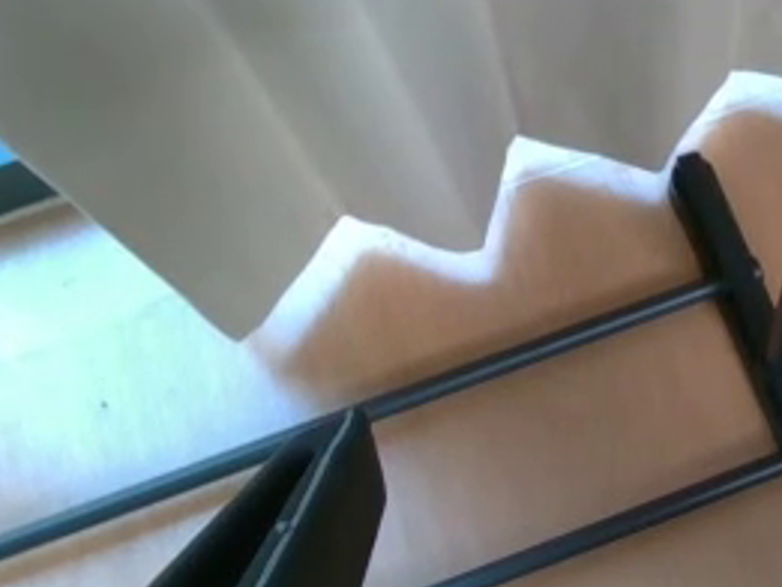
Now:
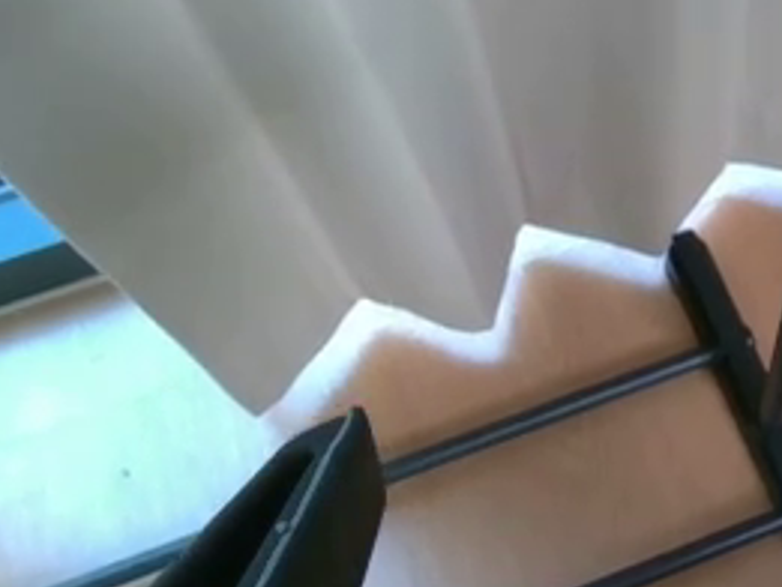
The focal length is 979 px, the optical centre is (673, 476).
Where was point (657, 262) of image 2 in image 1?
[658, 180]
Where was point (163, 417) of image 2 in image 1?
[140, 346]
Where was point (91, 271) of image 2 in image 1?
[59, 196]
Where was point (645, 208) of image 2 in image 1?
[646, 121]
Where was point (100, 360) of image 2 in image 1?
[72, 285]
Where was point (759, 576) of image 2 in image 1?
[762, 520]
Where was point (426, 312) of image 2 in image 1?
[413, 232]
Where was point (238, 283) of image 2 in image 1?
[211, 206]
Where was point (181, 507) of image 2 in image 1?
[163, 441]
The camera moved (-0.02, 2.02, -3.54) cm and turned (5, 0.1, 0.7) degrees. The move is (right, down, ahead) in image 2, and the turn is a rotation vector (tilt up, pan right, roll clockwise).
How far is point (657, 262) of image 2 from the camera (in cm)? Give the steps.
Match in image 1: (658, 180)
Lens distortion: small
With the camera's turn undone = (658, 180) rotated by (-5, -0.1, -0.7) degrees = (654, 271)
Shift in y = 271 − 262 = 9 px, too small to triangulate
Depth by eye ≈ 95.9 cm
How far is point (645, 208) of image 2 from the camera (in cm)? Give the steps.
Match in image 1: (646, 121)
Lens distortion: small
With the camera's turn undone = (646, 121) rotated by (-5, -0.1, -0.7) degrees = (641, 215)
Shift in y = 215 − 208 = 7 px, too small to triangulate
Depth by eye ≈ 88.7 cm
